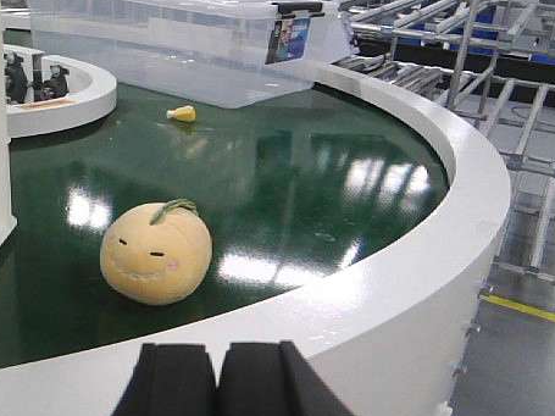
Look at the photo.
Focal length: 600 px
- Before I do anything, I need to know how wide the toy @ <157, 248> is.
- ~0.081 m
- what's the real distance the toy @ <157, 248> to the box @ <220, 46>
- ~0.727 m
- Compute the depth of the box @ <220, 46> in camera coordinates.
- ~1.065 m
